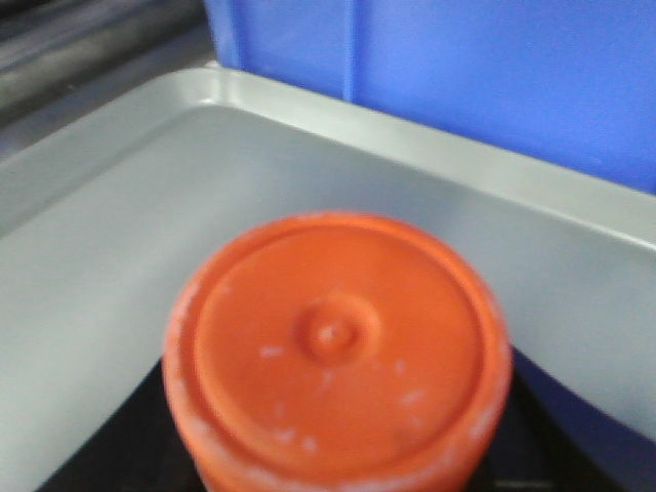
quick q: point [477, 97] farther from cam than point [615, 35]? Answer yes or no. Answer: Yes.
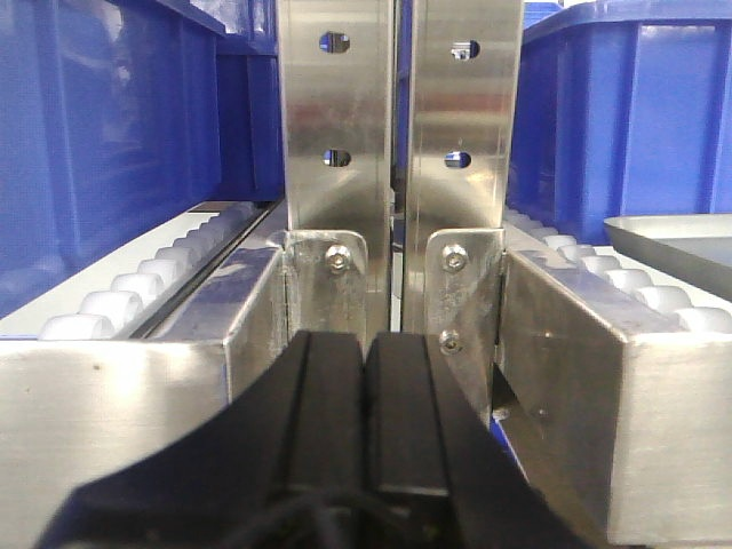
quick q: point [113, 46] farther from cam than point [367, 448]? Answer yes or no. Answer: Yes.
